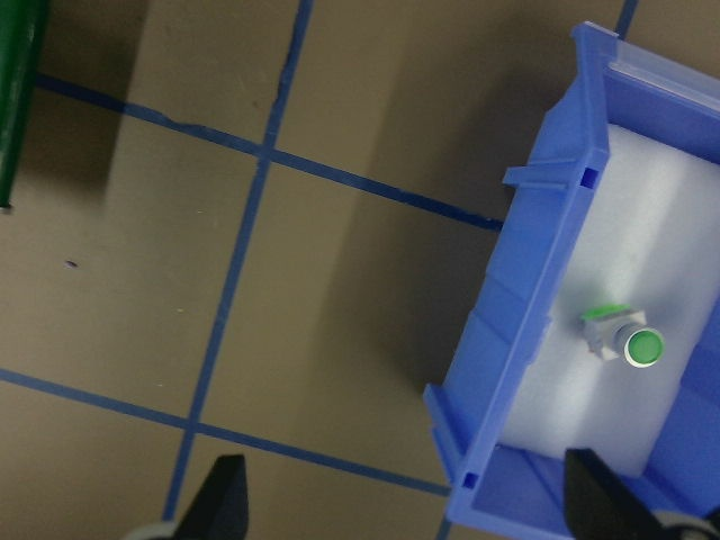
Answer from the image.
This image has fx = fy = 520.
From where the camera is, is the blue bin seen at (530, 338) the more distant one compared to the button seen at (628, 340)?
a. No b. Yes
a
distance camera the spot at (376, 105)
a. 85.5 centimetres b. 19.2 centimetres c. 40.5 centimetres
c
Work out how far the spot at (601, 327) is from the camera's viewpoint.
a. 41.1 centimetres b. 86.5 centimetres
a
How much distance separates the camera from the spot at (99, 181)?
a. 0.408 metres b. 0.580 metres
a
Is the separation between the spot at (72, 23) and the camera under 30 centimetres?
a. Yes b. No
b
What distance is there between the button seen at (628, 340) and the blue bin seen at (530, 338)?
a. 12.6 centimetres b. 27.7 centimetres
a
